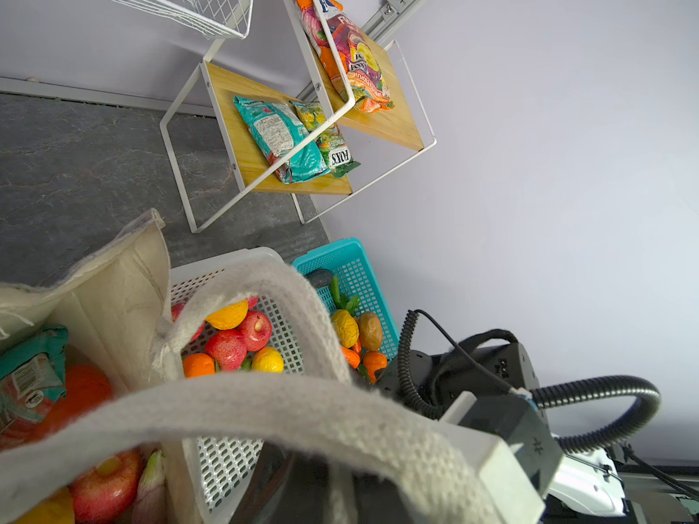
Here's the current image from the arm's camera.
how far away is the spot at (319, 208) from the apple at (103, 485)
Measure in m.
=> The distance from the apple at (103, 485) to the spot at (319, 208) is 0.664 m.
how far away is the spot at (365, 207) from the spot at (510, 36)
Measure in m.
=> The distance from the spot at (510, 36) to the spot at (365, 207) is 0.436 m.
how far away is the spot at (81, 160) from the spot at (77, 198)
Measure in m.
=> The distance from the spot at (77, 198) to the spot at (81, 160) is 0.060 m.
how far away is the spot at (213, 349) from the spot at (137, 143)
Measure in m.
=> The distance from the spot at (137, 143) to the spot at (213, 349) is 0.352 m.
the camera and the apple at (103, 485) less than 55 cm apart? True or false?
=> true
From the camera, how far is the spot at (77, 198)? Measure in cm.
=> The spot at (77, 198) has a depth from the camera of 39.0 cm.
